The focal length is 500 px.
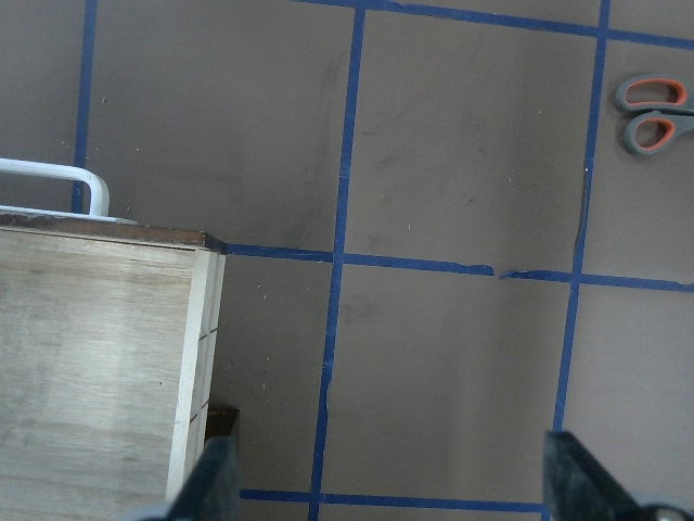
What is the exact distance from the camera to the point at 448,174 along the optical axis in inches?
18.95

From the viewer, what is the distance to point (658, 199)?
0.499m

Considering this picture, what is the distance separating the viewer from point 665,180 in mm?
498

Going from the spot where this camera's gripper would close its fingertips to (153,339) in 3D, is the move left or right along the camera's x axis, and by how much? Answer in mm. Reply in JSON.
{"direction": "left", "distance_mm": 150}

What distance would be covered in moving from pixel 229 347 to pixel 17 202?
0.233 meters

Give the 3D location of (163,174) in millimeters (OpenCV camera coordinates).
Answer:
(-170, -82, 463)

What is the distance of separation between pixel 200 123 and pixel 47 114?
136 mm

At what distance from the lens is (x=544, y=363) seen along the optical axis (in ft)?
1.648

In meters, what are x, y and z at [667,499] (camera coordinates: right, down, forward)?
(0.333, 0.248, 0.522)

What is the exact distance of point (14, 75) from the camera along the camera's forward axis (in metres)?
0.448

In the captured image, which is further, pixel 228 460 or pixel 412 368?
pixel 412 368

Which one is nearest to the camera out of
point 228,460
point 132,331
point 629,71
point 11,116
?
point 228,460

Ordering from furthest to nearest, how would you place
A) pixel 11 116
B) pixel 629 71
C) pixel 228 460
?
pixel 629 71, pixel 11 116, pixel 228 460

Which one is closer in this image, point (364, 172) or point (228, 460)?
point (228, 460)

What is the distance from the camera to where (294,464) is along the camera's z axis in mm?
491

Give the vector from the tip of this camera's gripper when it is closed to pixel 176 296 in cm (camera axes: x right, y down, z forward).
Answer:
(-13.5, -3.4, 19.8)

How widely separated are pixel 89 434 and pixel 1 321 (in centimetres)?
9.9

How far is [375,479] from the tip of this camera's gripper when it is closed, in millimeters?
372

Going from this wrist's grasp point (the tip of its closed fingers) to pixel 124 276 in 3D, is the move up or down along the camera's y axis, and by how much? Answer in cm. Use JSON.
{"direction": "up", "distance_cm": 4.8}

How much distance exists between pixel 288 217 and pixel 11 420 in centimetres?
26.6

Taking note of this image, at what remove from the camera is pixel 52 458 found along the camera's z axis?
0.348 m

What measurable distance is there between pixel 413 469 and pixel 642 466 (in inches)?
9.44

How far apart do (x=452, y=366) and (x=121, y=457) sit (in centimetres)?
30.0

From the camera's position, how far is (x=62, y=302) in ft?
1.154

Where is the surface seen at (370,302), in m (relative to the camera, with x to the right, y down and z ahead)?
(0.021, 0.038, 0.485)

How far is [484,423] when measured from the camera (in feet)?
1.647

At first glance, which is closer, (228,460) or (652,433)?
(228,460)
